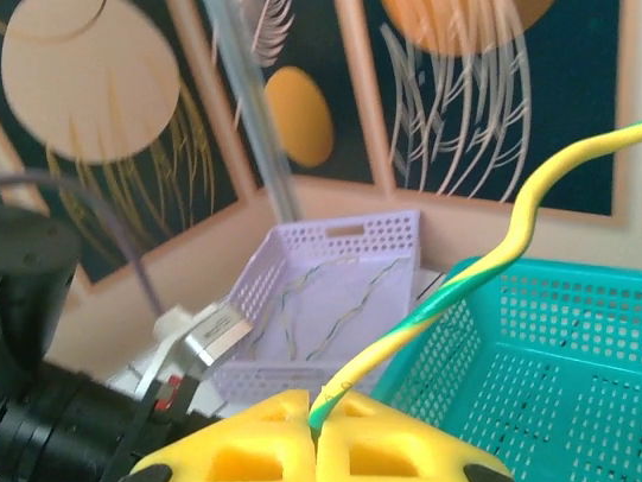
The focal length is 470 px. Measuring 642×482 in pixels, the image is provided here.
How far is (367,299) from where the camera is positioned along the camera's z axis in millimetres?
702

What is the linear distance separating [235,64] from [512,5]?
0.49m

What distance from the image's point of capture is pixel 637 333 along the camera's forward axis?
0.47m

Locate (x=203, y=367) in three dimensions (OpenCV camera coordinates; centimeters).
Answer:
(-6.7, 7.3, 26.6)

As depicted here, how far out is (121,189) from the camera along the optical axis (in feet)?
2.44

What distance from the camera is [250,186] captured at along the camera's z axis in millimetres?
918

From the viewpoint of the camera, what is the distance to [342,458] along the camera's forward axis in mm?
65

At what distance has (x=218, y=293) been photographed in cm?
88.1

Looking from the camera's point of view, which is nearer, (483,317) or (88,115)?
(483,317)

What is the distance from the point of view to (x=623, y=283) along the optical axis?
465 millimetres

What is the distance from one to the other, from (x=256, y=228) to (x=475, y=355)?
52.3 centimetres

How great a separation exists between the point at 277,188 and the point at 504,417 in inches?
23.94

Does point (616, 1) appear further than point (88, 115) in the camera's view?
No

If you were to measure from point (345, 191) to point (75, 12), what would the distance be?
49.8 centimetres

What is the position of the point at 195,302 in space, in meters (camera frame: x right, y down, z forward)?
(-0.231, 0.113, 0.854)

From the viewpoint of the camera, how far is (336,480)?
60mm

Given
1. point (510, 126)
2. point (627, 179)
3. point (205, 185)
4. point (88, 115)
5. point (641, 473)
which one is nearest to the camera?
point (641, 473)

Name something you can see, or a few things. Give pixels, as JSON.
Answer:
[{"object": "green-yellow strand", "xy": [496, 249]}]
